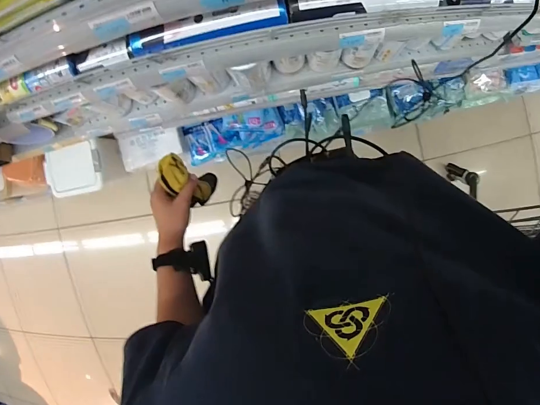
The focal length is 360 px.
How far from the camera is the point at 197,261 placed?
1.974 ft

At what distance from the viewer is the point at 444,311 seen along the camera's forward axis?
0.215 meters

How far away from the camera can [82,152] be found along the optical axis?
108.1 centimetres

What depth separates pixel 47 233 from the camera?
1.699m

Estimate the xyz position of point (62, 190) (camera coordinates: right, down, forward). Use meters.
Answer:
(-0.757, -0.009, 1.135)

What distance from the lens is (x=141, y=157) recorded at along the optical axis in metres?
1.152

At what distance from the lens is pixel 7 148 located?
3.082ft

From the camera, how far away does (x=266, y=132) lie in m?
1.226

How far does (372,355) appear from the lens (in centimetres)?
20.5

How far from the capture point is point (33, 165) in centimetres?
110.8

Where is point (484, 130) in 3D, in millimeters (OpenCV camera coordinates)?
(961, -298, 1371)
